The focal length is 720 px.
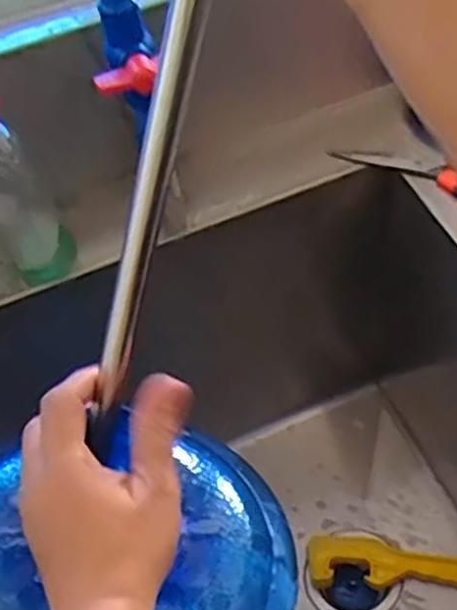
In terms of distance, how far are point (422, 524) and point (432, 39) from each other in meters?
0.696

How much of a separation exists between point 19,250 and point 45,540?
30.2cm

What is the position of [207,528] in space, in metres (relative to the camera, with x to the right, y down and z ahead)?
(-0.014, 0.146, 0.462)

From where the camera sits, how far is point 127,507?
0.350 metres

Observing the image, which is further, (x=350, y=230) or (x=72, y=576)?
(x=350, y=230)

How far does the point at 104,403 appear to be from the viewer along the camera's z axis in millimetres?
401

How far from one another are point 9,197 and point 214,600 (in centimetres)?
32.8

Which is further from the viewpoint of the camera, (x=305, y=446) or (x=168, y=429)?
(x=305, y=446)

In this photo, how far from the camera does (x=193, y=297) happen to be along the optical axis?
920 millimetres

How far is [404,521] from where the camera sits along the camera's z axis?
33.09 inches

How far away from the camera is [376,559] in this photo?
797 millimetres

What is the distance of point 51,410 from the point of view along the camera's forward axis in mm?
370

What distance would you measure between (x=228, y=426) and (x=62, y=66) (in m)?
0.525

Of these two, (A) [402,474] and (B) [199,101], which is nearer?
(B) [199,101]

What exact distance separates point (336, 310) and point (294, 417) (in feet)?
0.534

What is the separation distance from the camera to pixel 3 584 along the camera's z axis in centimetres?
43.2

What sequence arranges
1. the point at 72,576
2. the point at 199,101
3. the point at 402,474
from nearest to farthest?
1. the point at 72,576
2. the point at 199,101
3. the point at 402,474

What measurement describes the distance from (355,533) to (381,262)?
12.77 inches

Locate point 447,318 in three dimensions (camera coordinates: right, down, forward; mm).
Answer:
(265, 15, 860)

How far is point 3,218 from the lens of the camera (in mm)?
565

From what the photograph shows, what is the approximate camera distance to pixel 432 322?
872 millimetres

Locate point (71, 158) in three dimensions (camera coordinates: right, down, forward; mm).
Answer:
(-138, -128, 677)

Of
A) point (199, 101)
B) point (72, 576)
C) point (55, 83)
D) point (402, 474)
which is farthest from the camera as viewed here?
point (402, 474)
